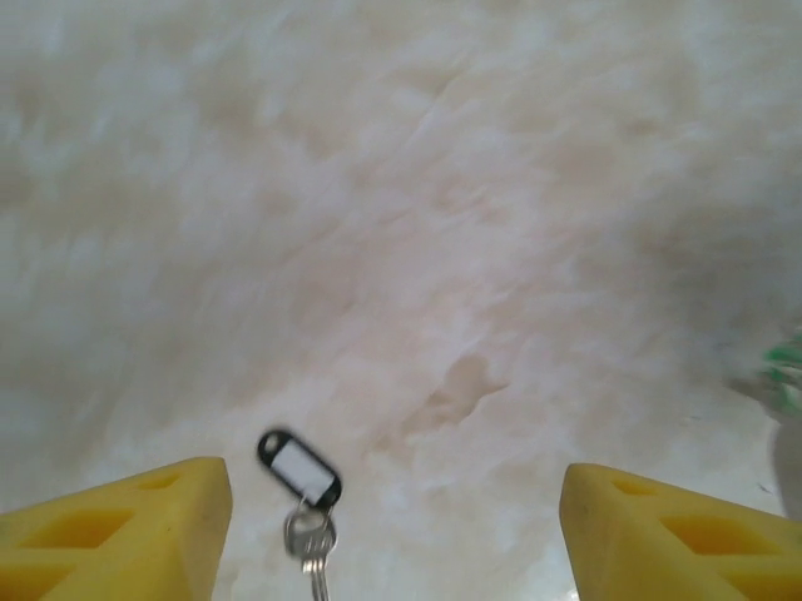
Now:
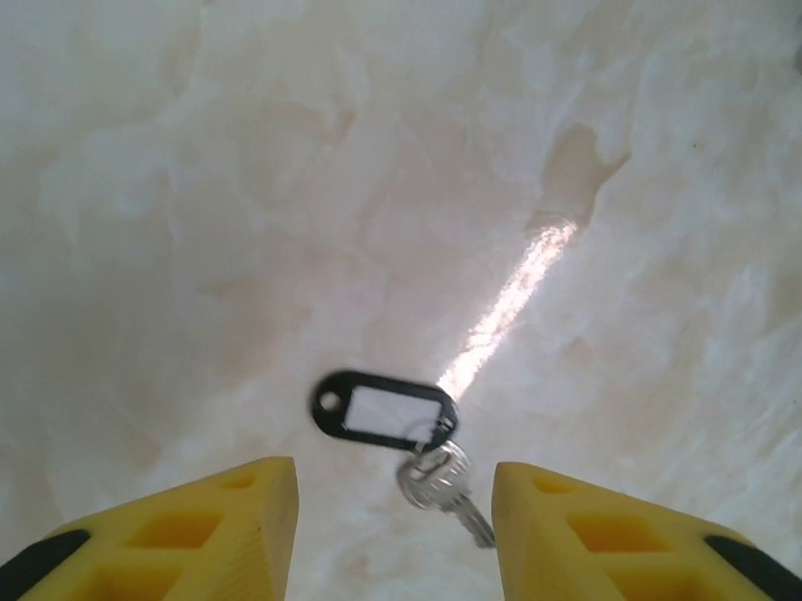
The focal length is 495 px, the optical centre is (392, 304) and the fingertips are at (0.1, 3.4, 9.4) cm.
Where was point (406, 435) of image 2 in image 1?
[304, 489]
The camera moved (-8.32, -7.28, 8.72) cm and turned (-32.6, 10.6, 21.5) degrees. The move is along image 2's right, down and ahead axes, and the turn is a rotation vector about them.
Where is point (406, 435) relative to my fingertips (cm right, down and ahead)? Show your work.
Same point in image 1: (304, 489)
Lens distortion: small
With the camera's turn undone = (304, 489) rotated by (32.6, -10.6, -21.5) degrees = (235, 242)
Parallax in y = 242 - 435 = -193 px
Pixels from centre = 242 - 304 = -62 px
Depth = (focal length * move down - pixels from centre * move ahead) / parallax = (495 * (-7.28) - (-62) * 8.72) / (-193) = (-3603.6 - (-540.64)) / (-193) = -3062.96 / (-193) = 15.9 cm
Right of the camera = (x - centre x) * depth / focal length = (406 - 392) * 15.9 / 495 = 0.4 cm
Down from the camera = (y - centre y) * depth / focal length = (435 - 304) * 15.9 / 495 = 4.2 cm
Offset = (right, down, depth) - fingertips = (0.4, 4.2, 15.9) - (0.1, 3.4, 9.4) = (0.3, 0.8, 6.5) cm
Between the fingers? no
